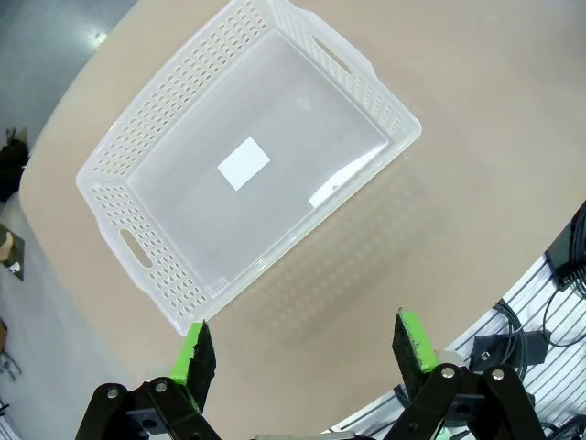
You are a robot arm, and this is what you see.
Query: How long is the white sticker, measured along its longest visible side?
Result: I make the white sticker about 4.9 cm.
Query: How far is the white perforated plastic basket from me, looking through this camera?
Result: The camera is 34.0 cm from the white perforated plastic basket.
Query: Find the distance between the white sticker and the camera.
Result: It's roughly 34.7 cm from the lens.
